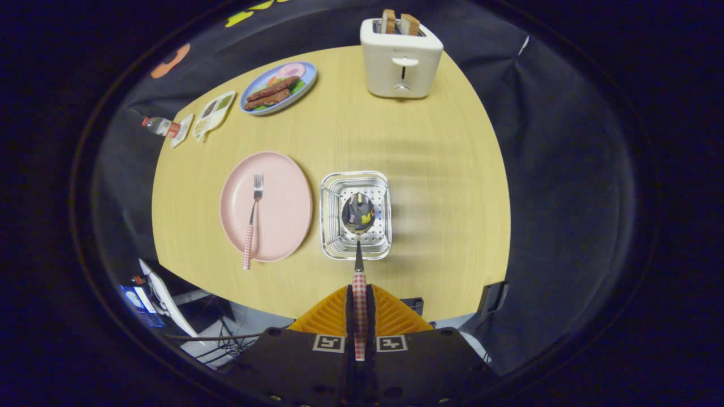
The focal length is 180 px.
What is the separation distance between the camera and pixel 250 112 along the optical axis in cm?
27.9

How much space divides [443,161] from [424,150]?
41mm

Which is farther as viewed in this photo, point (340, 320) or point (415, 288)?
point (415, 288)

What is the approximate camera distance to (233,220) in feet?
0.926

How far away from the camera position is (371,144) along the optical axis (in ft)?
0.969

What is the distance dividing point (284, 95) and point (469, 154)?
390 mm

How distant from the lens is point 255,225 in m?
0.286

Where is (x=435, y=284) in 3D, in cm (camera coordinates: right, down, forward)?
(11.4, 14.8, 26.5)

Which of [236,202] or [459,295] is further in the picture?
[236,202]

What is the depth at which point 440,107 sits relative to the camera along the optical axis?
297mm

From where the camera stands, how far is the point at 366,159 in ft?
0.963

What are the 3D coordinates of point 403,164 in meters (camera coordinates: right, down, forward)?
(0.059, -0.081, 0.288)

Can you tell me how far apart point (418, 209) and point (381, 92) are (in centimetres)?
25.9

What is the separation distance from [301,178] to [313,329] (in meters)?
0.260

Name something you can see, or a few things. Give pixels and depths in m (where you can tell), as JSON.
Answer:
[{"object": "wire cutlery holder", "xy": [328, 195]}, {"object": "pink plate", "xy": [283, 206], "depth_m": 0.287}, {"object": "spoon", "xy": [359, 217], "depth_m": 0.189}]

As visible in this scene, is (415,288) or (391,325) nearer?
(391,325)

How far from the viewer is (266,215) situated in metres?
0.288

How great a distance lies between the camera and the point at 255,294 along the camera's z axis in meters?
0.282
